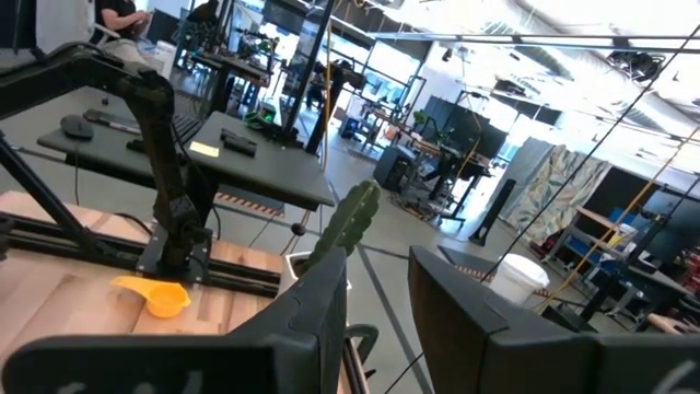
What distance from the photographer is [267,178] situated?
1.03 metres

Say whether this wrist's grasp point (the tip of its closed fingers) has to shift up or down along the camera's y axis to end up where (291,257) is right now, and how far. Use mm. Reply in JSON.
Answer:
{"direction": "down", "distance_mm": 100}

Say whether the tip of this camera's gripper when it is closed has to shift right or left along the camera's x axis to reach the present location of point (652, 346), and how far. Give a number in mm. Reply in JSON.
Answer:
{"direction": "right", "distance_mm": 20}

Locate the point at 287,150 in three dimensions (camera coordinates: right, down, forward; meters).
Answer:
(-0.234, -0.191, 1.384)

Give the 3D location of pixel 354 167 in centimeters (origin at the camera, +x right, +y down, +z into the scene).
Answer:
(11.6, -47.0, 530.4)

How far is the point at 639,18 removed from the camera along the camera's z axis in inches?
146.05

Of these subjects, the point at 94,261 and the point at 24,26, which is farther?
the point at 24,26

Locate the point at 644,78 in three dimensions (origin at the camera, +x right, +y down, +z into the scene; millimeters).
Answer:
(3758, -1530, 4422)

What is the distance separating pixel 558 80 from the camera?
5231mm

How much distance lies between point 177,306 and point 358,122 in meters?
5.34

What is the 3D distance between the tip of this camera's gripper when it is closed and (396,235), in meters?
4.02

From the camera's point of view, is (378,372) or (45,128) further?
(45,128)

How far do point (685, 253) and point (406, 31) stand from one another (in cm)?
455.8

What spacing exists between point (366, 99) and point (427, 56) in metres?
1.14

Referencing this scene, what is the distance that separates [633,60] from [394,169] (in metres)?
3.35

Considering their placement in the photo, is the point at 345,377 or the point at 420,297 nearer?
the point at 420,297

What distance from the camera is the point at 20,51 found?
12.232ft

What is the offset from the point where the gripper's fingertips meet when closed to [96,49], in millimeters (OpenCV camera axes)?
(-336, -213, 346)

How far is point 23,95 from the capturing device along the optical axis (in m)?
0.41

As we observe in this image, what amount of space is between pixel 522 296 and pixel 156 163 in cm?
275.4

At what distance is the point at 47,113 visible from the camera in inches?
117.97

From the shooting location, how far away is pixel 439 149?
524.5 centimetres

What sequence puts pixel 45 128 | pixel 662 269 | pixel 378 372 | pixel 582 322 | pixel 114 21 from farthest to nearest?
pixel 114 21
pixel 45 128
pixel 662 269
pixel 582 322
pixel 378 372

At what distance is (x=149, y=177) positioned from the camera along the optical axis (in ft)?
3.09

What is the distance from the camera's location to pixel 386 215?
4562mm

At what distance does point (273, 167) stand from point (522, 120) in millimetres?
5391

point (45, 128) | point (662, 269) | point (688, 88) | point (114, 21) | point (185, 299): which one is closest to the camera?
point (185, 299)
